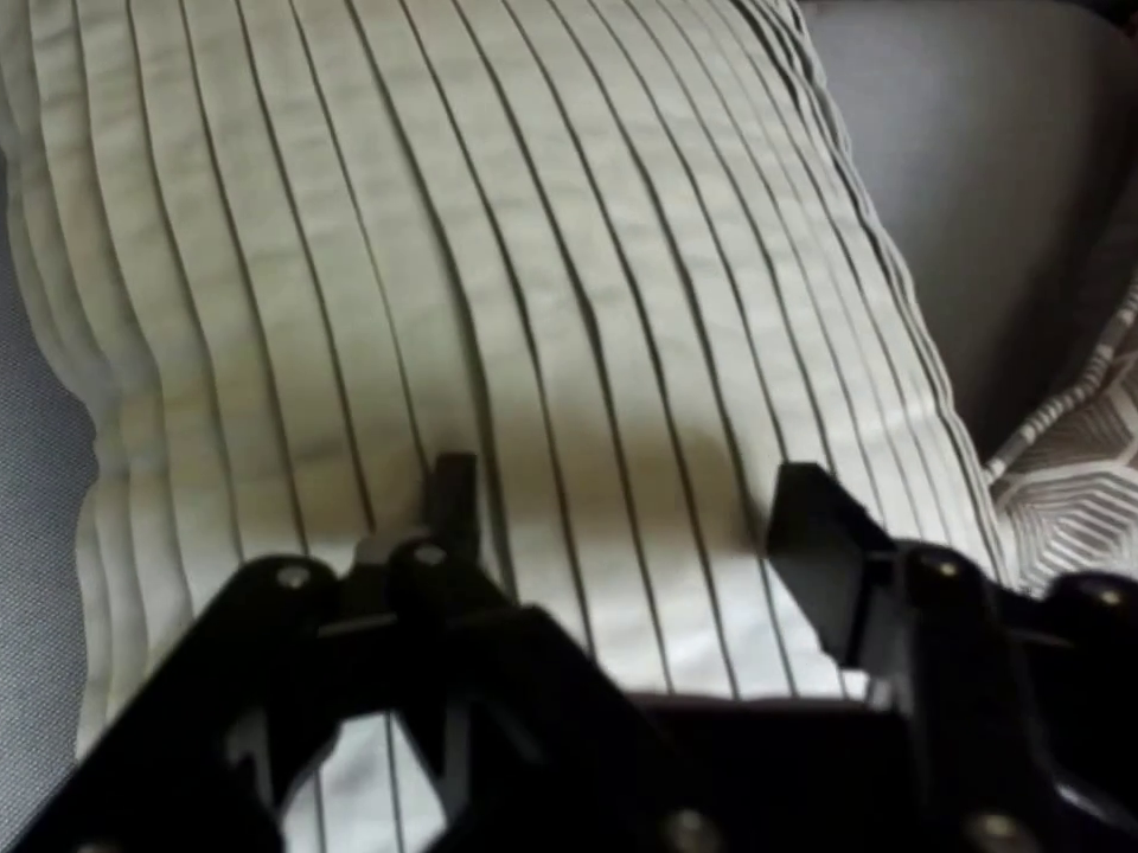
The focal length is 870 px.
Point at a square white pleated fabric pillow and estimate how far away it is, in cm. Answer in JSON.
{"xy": [417, 229], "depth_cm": 19.5}
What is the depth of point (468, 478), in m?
0.151
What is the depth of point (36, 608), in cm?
26.9
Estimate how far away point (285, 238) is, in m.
0.193
